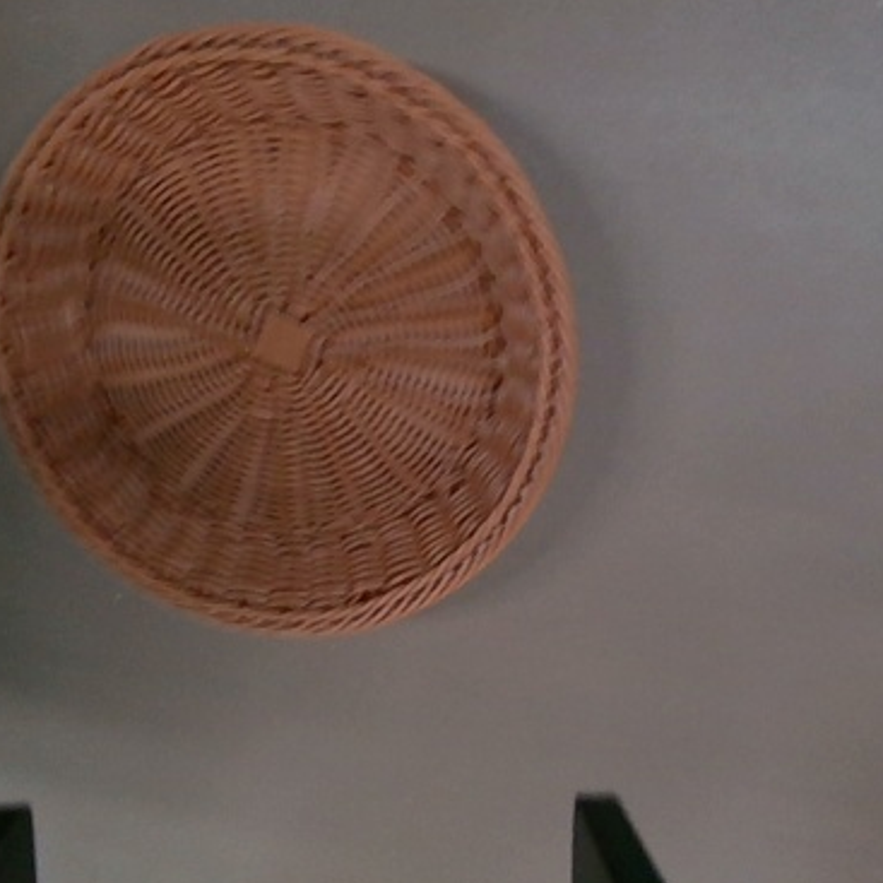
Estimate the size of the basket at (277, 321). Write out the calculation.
Physical size: about 28.8 cm
Edge pixels: (106, 68), (453, 588)
Size in the image = sqrt((453 - 106)^2 + (588 - 68)^2) = 625 px
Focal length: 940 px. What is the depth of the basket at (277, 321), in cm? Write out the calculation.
Distance = focal length * physical size / size in the image = 940 * 28.8 / 625 = 43.3 cm
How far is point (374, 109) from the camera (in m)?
0.42
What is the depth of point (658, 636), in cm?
52.3
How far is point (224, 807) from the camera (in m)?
0.60
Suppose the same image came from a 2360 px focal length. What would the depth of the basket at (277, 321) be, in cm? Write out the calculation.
Distance = focal length * physical size / size in the image = 2360 * 28.8 / 625 = 108.7 cm
